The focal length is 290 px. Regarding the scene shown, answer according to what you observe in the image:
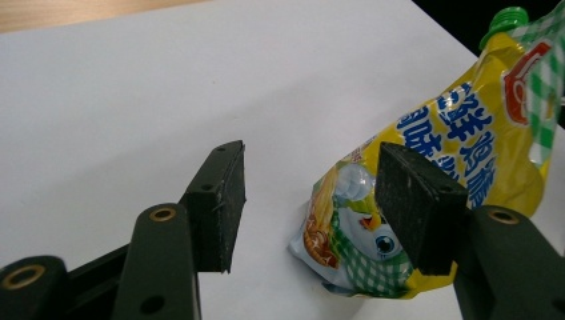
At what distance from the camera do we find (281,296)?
0.211 meters

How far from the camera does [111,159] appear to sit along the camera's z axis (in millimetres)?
221

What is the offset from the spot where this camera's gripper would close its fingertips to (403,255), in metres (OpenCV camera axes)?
(0.054, 0.048, 0.040)

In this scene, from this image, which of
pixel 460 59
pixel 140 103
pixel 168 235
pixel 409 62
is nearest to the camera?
pixel 168 235

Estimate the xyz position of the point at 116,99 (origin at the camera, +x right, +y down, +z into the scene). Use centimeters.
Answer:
(-14.4, -5.3, 24.9)

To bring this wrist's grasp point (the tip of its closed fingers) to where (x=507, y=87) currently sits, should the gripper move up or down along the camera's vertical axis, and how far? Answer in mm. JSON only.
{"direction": "up", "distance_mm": 37}

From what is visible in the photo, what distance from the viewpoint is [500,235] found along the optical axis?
64 mm

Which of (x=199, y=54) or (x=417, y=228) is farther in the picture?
(x=199, y=54)

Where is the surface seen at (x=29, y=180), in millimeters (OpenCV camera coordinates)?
(-172, 14, 196)

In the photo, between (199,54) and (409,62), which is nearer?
(199,54)

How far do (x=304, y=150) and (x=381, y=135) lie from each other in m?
0.118

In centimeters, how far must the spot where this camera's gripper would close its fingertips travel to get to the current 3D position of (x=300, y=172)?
16.4

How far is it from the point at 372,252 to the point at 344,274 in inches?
1.19

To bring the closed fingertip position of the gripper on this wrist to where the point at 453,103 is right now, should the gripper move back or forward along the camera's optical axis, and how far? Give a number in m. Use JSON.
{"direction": "forward", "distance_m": 0.044}

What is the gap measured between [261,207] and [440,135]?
14.4 centimetres

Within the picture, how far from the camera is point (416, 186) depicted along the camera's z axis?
0.081 metres

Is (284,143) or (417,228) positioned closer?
(417,228)

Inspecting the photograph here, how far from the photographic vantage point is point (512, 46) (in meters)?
0.144

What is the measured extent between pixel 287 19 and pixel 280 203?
0.276 m

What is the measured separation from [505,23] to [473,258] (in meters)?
0.154

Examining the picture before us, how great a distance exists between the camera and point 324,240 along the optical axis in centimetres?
19.4

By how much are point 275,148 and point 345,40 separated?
23.9cm

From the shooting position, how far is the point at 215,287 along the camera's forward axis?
0.199 m

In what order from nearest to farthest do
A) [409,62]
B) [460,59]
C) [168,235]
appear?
[168,235] < [409,62] < [460,59]

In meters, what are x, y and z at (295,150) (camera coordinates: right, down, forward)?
(0.012, -0.010, 0.287)

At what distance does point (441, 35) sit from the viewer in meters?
0.540

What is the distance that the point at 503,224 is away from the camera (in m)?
0.067
